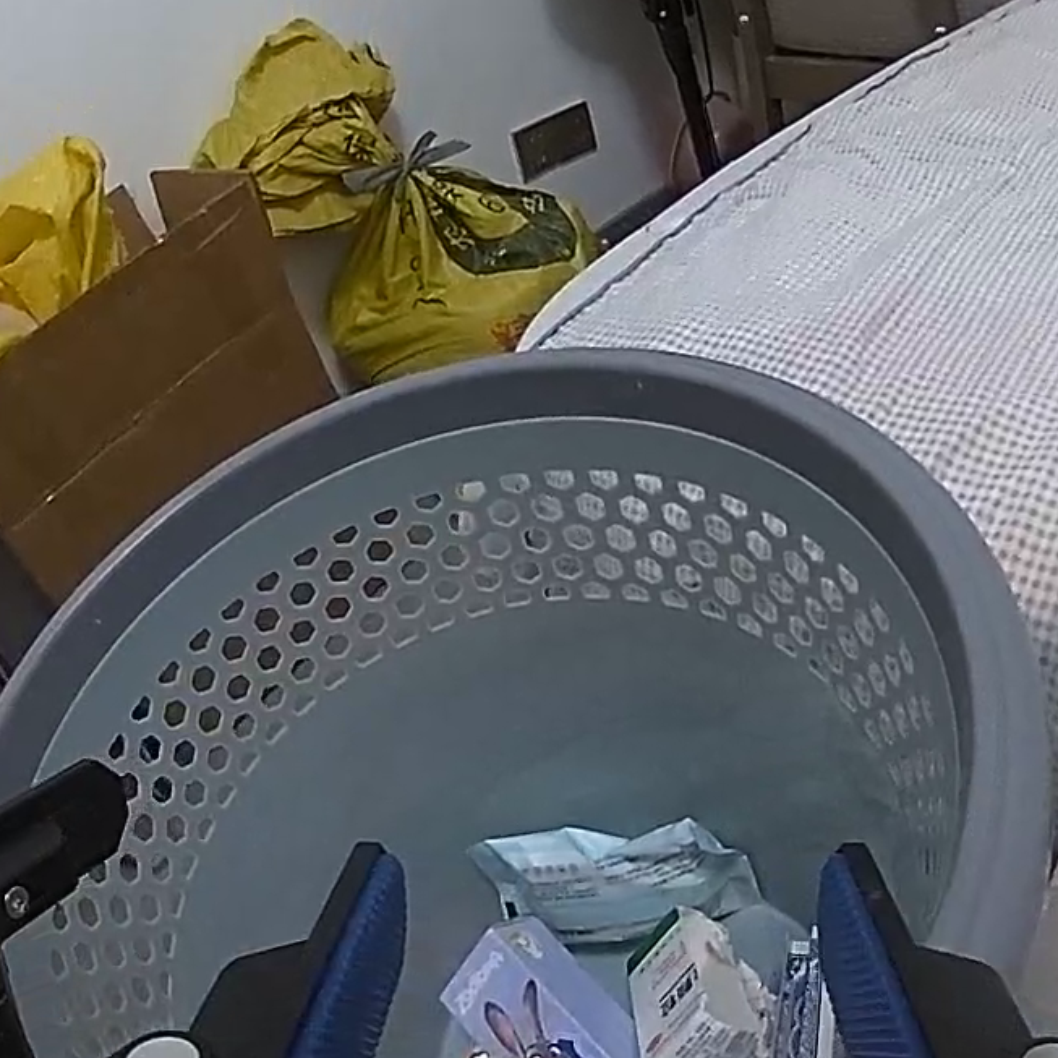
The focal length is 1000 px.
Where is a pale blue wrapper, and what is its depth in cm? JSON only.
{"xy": [606, 862], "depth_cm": 39.7}
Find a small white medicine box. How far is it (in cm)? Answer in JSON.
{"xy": [695, 1000], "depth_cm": 33.8}
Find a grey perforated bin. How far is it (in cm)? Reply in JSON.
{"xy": [509, 447], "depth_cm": 29.6}
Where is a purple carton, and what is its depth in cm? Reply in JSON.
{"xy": [541, 1016], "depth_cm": 35.5}
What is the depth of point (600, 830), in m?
0.410
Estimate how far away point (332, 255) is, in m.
1.223
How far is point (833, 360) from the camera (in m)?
0.458
